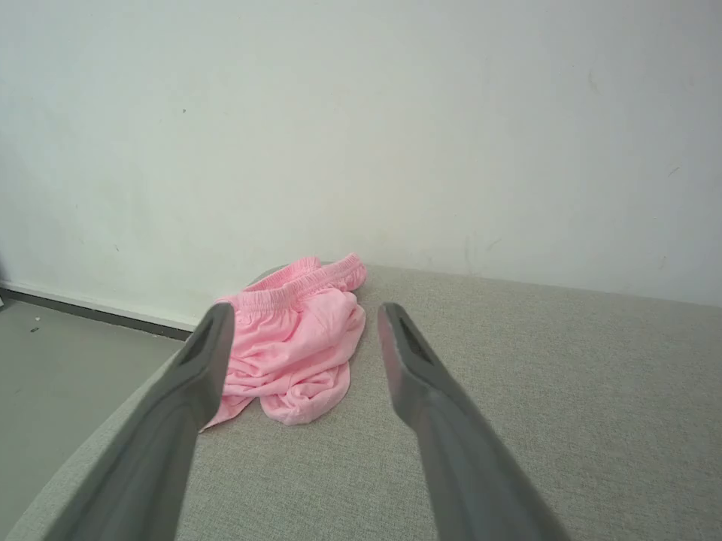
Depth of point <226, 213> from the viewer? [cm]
75 cm
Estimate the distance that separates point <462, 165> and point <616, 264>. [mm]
269 mm
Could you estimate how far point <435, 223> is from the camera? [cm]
63 cm
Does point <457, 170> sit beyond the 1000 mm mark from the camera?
no
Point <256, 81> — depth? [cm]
59 cm
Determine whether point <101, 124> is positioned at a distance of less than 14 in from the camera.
no
